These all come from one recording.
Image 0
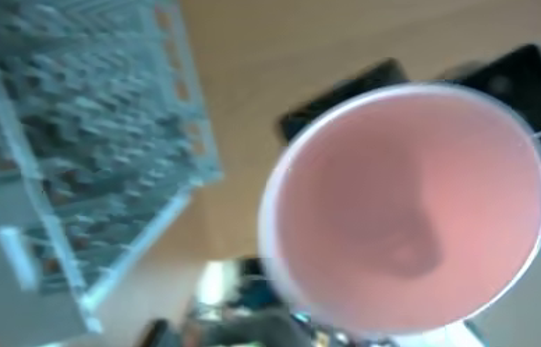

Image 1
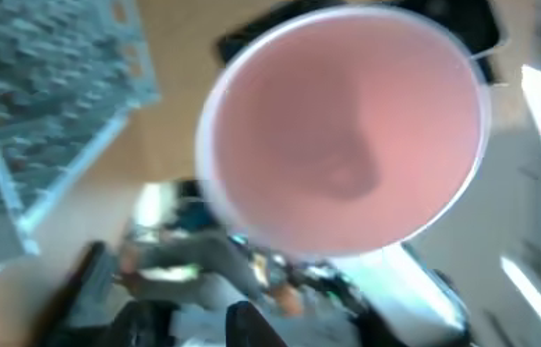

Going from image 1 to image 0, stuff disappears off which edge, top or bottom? bottom
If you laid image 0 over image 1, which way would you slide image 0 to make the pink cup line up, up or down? up
